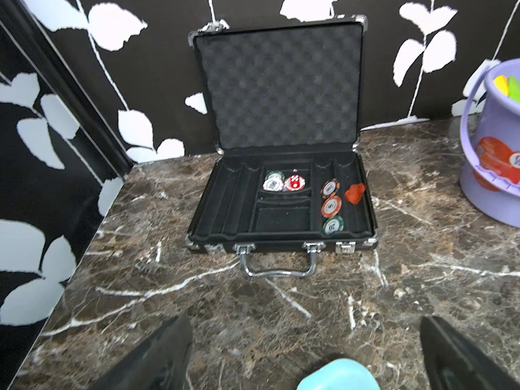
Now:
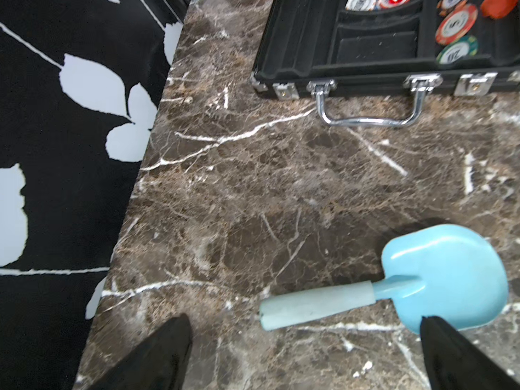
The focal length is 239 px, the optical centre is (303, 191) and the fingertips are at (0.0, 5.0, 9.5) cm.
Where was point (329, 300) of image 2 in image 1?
out of view
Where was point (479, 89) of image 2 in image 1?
[348, 250]
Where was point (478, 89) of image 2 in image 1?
[348, 250]
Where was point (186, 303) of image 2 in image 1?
out of view
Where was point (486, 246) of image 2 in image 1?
[368, 374]
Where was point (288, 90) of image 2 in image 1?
[217, 249]
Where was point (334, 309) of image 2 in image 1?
out of view
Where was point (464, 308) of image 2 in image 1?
out of view
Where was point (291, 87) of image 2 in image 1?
[220, 247]
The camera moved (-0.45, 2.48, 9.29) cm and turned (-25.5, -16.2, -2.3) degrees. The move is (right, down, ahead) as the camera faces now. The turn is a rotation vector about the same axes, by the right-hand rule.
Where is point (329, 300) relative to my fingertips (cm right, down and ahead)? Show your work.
Same point in image 1: out of view, so can't triangulate
Depth ≈ 20.2 cm
Right of the camera ≈ 2.2 cm
Down from the camera ≈ 8.6 cm
Offset = (right, down, depth) - fingertips = (2.2, 8.6, 20.2) - (0.0, 5.0, 9.5) = (2.2, 3.6, 10.7) cm
Between the fingers? no
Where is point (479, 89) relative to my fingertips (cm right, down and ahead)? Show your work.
Same point in image 1: (348, 250)
Lens distortion: small, but non-square pixels can throw off triangulation
Depth ≈ 22.3 cm
Right of the camera ≈ 16.5 cm
Down from the camera ≈ -9.0 cm
Offset = (right, down, depth) - fingertips = (16.5, -9.0, 22.3) - (0.0, 5.0, 9.5) = (16.5, -14.0, 12.8) cm
Between the fingers? no
